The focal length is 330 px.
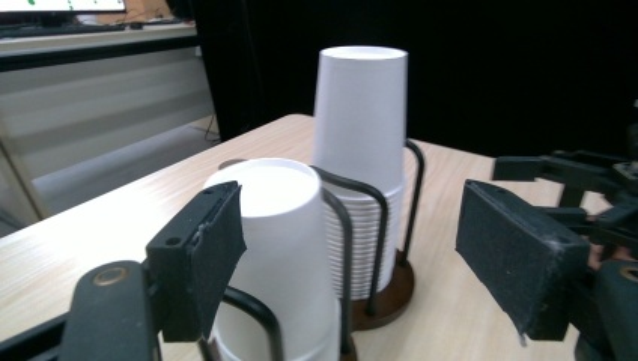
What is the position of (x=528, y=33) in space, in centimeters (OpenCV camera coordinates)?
(44.3, -31.2, 68.6)

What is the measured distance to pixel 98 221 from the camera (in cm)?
37.8

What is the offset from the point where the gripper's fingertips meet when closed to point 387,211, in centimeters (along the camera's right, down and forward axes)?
(3.3, 1.1, 9.1)

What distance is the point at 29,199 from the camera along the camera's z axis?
130.0cm

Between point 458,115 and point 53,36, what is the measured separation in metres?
1.488

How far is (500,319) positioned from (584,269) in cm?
24.2

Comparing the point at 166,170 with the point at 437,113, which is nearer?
the point at 166,170

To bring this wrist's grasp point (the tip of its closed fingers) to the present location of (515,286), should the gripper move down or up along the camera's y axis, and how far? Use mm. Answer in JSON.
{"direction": "down", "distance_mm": 17}

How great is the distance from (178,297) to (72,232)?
384 millimetres

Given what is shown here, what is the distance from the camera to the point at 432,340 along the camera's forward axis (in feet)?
0.816

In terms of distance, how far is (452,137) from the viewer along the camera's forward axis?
876mm

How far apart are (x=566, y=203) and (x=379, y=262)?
0.644ft

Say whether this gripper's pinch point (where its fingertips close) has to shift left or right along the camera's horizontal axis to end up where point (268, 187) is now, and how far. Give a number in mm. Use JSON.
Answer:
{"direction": "left", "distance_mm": 33}

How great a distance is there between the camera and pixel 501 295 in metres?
0.080

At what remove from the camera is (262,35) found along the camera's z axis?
1172mm

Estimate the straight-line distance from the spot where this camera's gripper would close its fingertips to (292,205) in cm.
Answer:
3.2

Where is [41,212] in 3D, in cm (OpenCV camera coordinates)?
(-116.8, 13.3, 135.9)

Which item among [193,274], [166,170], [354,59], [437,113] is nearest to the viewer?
[193,274]

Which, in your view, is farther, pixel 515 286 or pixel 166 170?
pixel 166 170

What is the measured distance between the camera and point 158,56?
1563 mm

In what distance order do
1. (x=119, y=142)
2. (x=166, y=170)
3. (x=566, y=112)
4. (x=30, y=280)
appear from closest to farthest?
(x=30, y=280)
(x=166, y=170)
(x=566, y=112)
(x=119, y=142)

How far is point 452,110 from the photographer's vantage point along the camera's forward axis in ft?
2.785

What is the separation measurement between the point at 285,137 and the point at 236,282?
465mm

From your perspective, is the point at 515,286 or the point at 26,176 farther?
the point at 26,176

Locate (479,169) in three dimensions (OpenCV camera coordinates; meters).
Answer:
(0.239, -0.018, 0.488)

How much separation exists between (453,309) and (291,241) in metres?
0.200

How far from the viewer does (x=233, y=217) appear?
9.2 centimetres
